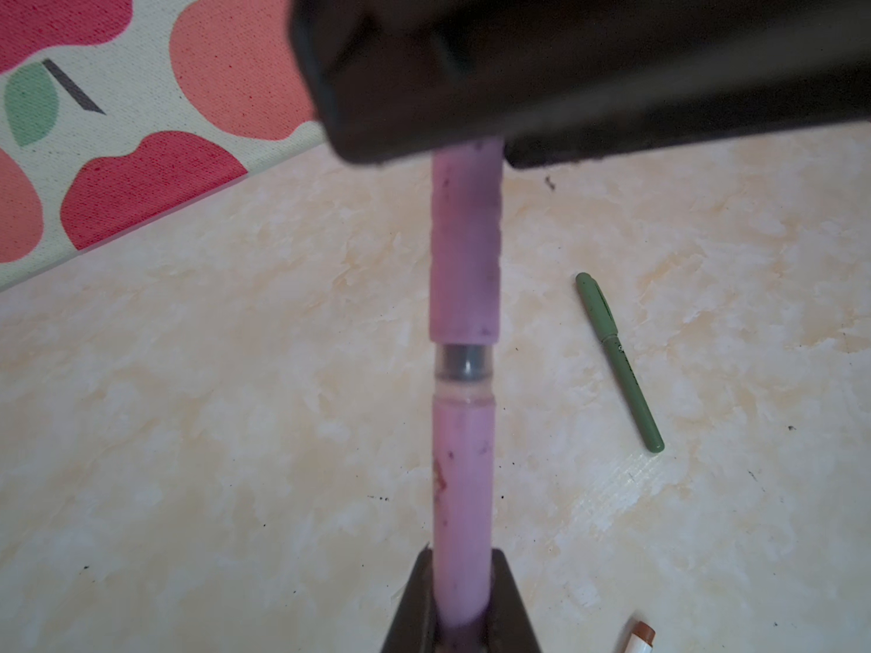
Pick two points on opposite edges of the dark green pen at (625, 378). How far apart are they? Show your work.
Physical size: about 13.9 cm
Edges: (582, 272), (656, 453)
Size in pixels = sqrt((656 - 582)^2 + (453 - 272)^2) = 196 px
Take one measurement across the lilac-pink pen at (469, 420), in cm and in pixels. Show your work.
Physical size: about 1.1 cm
Edges: (432, 419), (494, 421)
Size in pixels = sqrt((494 - 432)^2 + (421 - 419)^2) = 62 px
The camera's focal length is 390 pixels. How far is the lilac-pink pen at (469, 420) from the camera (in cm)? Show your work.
Distance from the camera = focal length * physical size / size in pixels = 390 * 1.1 / 62 = 6.9 cm
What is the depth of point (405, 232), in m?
0.372
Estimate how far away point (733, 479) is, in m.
0.250
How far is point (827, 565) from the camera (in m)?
0.225
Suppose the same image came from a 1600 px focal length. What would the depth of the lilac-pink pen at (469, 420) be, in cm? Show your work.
Distance from the camera = focal length * physical size / size in pixels = 1600 * 1.1 / 62 = 28.4 cm
